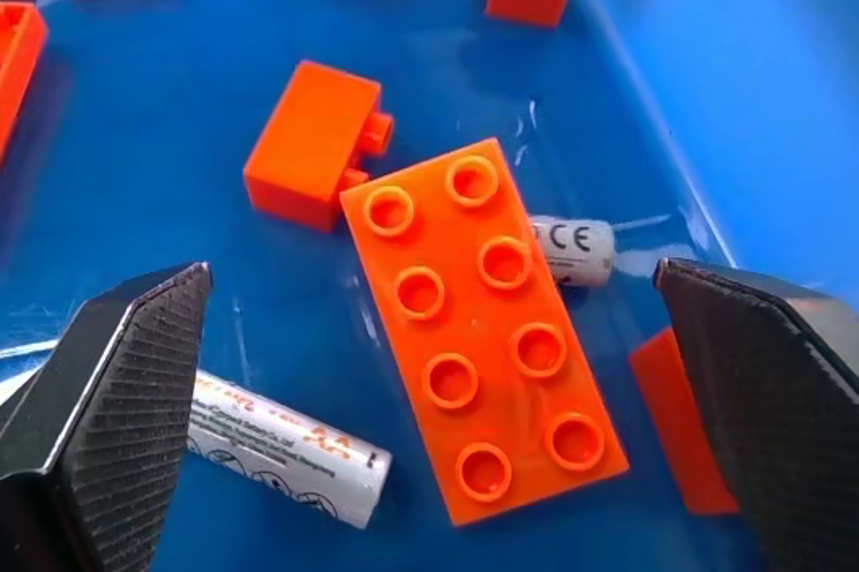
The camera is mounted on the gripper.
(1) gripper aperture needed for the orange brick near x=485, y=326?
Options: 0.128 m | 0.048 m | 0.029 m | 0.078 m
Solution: 0.029 m
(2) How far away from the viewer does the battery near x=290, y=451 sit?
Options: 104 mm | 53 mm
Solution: 104 mm
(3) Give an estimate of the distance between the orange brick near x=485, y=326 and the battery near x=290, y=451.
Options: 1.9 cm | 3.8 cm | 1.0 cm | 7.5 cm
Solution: 3.8 cm
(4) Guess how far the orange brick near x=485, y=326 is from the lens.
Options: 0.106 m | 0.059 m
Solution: 0.106 m
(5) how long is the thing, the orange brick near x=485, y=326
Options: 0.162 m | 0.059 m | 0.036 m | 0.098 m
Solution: 0.059 m
